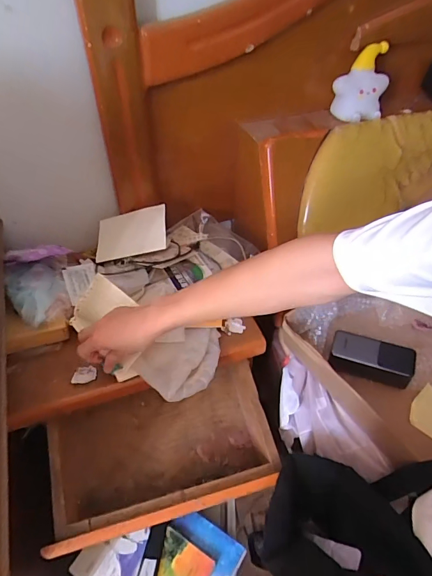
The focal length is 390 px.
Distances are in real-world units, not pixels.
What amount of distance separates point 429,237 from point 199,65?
0.52m

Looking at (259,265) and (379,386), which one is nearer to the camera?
(259,265)

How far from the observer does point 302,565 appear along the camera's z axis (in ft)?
1.44

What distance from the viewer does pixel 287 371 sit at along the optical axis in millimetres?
709

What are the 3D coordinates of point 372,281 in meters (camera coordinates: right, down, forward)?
(0.145, -0.006, 0.358)

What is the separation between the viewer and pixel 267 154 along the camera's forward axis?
685mm

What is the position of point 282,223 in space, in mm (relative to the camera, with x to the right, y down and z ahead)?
(128, -123, 741)

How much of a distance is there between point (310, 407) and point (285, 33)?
0.65 meters

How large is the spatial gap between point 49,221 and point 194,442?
51.5 centimetres

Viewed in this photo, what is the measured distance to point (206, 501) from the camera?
0.56 m

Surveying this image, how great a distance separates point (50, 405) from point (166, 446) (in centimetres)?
23.7

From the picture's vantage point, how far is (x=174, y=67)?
2.094 ft

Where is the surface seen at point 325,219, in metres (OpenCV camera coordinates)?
(0.212, -0.133, 0.748)

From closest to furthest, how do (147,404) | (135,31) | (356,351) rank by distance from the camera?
1. (135,31)
2. (356,351)
3. (147,404)

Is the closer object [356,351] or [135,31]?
[135,31]

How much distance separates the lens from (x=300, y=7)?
25.66 inches

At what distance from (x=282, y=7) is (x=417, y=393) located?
2.234 ft

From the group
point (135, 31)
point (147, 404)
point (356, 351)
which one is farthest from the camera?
point (147, 404)

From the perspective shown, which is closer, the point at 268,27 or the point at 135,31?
the point at 135,31

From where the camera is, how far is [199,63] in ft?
2.14

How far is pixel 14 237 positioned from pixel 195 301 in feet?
1.57

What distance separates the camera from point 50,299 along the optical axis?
644 mm

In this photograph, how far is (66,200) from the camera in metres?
0.76
